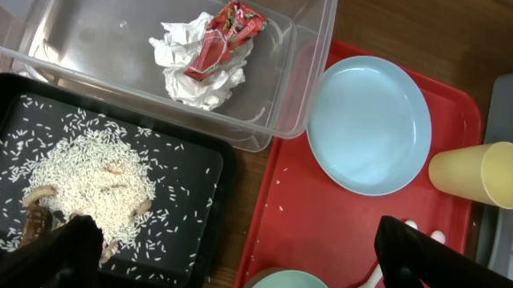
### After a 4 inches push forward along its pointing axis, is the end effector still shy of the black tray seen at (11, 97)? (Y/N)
Y.

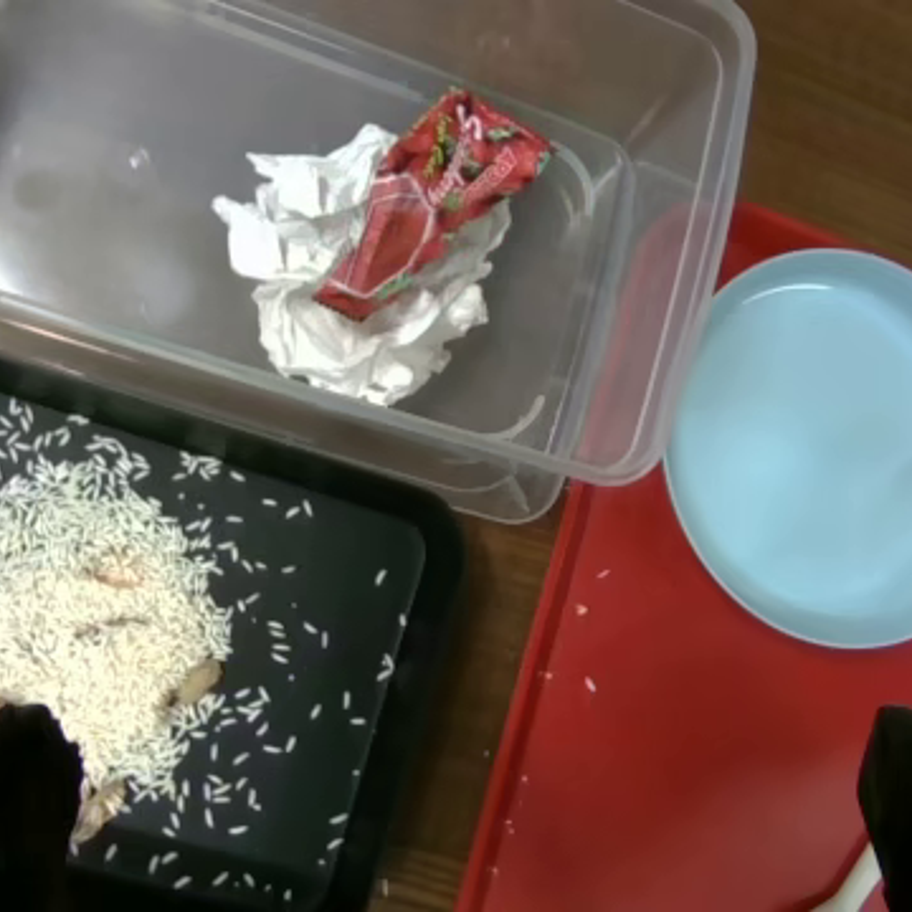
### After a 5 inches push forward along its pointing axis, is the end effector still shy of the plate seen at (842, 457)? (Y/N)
Y.

